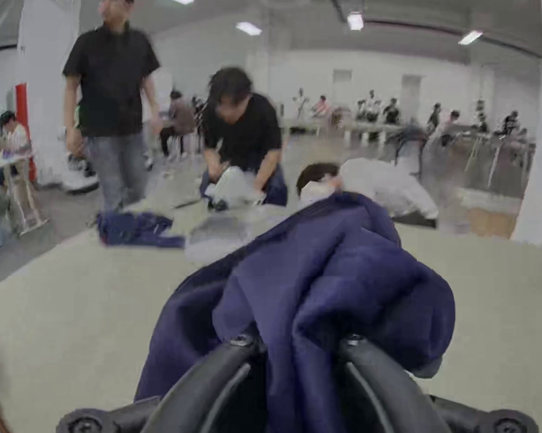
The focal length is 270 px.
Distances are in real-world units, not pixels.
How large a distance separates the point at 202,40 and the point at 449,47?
8.254 metres

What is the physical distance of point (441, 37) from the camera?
5.682 meters

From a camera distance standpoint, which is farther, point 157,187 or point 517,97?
point 517,97

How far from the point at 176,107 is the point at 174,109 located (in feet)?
0.144

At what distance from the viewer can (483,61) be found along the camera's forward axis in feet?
17.698

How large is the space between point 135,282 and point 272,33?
9186 millimetres

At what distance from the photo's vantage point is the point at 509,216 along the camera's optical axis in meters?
2.106

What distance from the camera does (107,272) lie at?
0.711m

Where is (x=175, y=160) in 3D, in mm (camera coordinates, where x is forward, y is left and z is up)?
(4470, 1711, 992)

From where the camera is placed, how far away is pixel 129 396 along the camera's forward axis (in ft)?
1.194

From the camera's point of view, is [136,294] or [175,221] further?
[175,221]

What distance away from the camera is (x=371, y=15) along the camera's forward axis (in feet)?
20.617

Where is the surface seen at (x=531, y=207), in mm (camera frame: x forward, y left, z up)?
(961, -1406, 53)

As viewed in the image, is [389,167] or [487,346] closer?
[487,346]

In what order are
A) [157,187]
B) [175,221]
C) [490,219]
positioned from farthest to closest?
[157,187]
[490,219]
[175,221]

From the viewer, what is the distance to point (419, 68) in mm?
6410

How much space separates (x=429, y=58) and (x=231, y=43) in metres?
6.490

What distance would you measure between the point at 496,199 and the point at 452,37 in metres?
6.553

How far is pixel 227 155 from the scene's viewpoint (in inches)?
58.21

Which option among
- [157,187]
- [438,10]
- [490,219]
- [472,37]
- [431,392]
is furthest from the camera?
[438,10]

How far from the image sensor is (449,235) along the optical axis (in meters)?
0.881

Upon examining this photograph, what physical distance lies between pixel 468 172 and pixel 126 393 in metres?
5.421

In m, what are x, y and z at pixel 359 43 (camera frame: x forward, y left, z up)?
(6.737, -2.599, 5.393)
